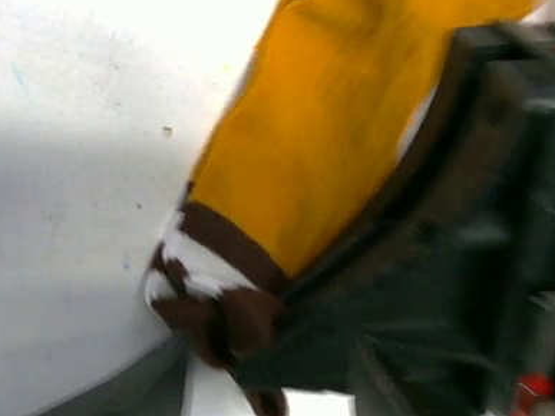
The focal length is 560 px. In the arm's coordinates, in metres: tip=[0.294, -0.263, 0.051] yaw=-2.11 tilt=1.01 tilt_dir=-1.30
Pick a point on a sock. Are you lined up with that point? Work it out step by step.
Sock: at (336, 95)
Where the gripper would land, going straight down: (236, 339)
Offset right in the image ~ 0.063 m
Offset up in the image ~ 0.072 m
Image right, in the arm's axes = (cos(yaw), sin(yaw)) = (cos(-2.11), sin(-2.11)) = (-0.513, -0.858)
Image up, in the arm's axes = (-sin(yaw), cos(yaw)) = (0.858, -0.513)
Move = offset right * image right + offset up * image up = 0.063 * (-0.513, -0.858) + 0.072 * (0.858, -0.513) = (0.029, -0.091) m
Goal = tip + move = (0.294, -0.263) + (0.029, -0.091) = (0.323, -0.354) m
Length of the move = sqrt(0.029**2 + (-0.091)**2) = 0.096 m
Lined up (within 0.02 m)? 0.096 >= 0.02, so no
